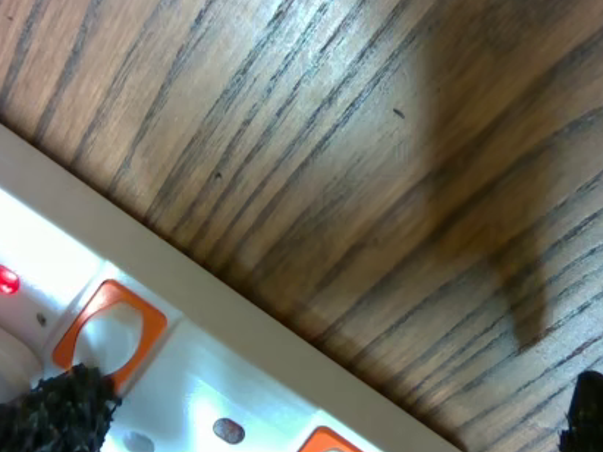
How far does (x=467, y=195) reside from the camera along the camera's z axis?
9.8cm

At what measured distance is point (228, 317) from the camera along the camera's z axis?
108mm

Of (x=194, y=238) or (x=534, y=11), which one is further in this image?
(x=194, y=238)

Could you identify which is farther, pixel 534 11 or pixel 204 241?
pixel 204 241

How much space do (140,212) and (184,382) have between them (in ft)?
0.14

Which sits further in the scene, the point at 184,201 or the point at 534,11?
the point at 184,201

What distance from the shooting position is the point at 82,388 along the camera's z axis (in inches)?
3.60

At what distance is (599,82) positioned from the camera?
0.08m

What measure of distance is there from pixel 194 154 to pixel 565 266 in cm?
8.5

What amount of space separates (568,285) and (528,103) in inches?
1.64

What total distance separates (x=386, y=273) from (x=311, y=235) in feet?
0.06

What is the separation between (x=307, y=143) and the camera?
101 millimetres

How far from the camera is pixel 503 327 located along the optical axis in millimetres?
108

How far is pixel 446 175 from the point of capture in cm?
9.7

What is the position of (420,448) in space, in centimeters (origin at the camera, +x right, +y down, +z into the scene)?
(2.8, 5.3, 11.2)

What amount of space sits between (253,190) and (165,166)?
0.82 inches

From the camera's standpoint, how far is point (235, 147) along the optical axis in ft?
0.34

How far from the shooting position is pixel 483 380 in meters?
0.11

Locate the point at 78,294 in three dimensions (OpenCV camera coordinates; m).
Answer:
(-0.045, 0.014, 0.100)

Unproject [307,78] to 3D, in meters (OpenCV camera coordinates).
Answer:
(0.001, -0.030, 0.096)

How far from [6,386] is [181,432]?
0.04 metres
